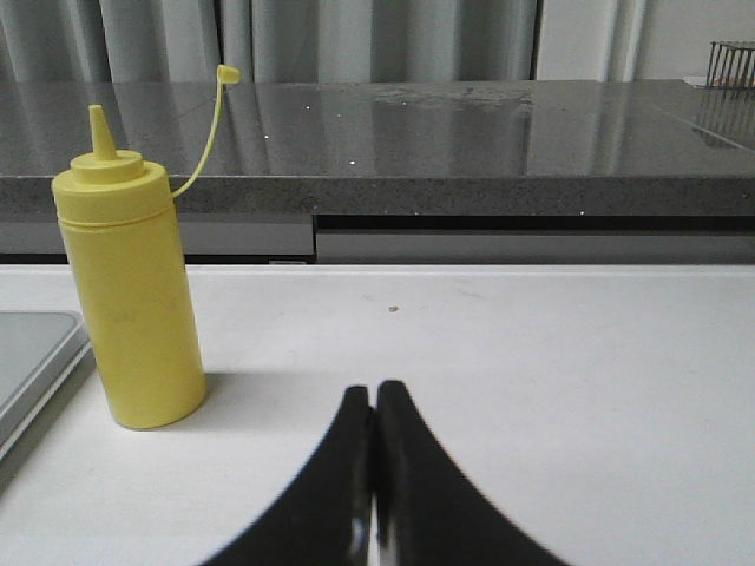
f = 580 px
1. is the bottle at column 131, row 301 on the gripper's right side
no
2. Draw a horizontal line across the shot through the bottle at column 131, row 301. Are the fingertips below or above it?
below
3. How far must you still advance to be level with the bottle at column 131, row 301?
208mm
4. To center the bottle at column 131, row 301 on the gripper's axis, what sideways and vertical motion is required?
left 143mm, down 64mm
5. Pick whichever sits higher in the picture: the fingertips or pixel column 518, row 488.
the fingertips
